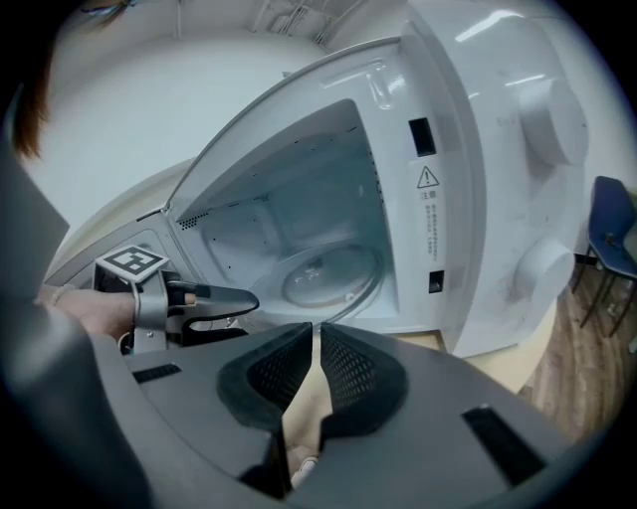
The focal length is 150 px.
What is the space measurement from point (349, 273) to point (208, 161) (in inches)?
8.94

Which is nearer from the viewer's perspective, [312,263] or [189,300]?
[189,300]

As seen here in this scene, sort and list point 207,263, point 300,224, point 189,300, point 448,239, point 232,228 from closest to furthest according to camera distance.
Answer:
point 448,239
point 189,300
point 207,263
point 232,228
point 300,224

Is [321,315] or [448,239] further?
[321,315]

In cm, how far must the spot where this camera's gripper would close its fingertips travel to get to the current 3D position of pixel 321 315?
5.8

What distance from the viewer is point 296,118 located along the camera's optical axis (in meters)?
0.08

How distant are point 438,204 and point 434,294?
0.249 feet

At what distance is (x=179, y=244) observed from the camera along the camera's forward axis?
0.19 metres

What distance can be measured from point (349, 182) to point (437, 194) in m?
0.27

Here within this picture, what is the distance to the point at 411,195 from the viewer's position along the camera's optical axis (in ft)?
0.28

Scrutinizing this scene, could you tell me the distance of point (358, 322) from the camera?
0.15 meters

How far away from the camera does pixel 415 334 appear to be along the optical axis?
0.14 metres

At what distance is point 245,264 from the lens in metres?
0.33

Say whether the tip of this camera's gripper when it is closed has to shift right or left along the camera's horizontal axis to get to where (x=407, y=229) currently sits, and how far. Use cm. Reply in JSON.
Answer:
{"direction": "right", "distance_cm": 6.8}

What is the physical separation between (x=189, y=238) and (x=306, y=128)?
247 mm

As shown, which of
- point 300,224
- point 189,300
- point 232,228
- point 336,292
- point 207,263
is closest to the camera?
point 189,300

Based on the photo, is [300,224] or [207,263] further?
[300,224]

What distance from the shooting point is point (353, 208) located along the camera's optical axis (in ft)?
1.15

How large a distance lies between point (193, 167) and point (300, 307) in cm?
21.3

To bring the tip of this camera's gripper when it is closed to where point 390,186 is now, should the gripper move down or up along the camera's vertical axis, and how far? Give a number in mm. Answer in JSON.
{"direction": "up", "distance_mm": 94}

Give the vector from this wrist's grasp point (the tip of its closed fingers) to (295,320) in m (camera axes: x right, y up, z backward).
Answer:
(-0.024, -0.037, -0.074)

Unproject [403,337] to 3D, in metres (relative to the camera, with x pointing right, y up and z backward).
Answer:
(0.096, -0.100, -0.144)

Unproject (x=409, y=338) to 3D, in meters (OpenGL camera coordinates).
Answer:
(0.102, -0.100, -0.141)

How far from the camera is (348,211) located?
0.36 metres

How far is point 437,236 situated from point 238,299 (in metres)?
0.21

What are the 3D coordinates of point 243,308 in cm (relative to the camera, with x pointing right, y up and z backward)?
(-9.2, -7.1, -16.4)

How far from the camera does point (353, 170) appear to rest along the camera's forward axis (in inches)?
12.01
